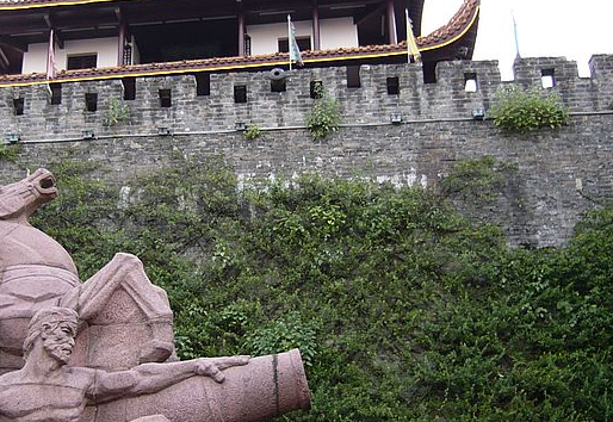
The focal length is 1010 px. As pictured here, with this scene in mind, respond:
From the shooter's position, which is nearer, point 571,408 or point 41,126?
point 571,408

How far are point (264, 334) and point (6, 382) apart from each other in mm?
6769

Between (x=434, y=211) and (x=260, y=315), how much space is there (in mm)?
2980

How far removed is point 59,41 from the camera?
72.8 ft

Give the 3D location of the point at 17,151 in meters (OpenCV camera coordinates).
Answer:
(-4.43, -0.90, 15.16)

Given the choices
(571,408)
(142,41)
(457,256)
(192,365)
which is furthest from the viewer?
(142,41)

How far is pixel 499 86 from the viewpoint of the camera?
1570 cm

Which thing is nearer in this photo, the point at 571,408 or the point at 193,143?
the point at 571,408

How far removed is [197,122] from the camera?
15.5 metres

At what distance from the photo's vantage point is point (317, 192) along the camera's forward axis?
14.3 metres

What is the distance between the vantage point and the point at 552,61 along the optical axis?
625 inches

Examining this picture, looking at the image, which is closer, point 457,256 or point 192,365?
point 192,365

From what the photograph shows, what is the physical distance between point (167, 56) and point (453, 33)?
6.86 m

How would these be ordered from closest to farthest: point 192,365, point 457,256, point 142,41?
1. point 192,365
2. point 457,256
3. point 142,41

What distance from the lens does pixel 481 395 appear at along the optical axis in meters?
11.7

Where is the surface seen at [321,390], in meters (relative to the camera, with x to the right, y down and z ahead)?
(0.17, 2.08, 11.75)

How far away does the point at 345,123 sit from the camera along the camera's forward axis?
15.4 meters

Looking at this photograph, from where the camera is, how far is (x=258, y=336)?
40.8 feet

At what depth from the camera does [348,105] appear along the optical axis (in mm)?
15559

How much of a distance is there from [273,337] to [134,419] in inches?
258

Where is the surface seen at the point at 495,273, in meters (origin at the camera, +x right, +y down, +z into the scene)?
(2.41, 0.80, 13.06)

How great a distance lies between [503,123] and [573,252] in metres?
2.74

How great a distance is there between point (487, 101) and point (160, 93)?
16.6ft
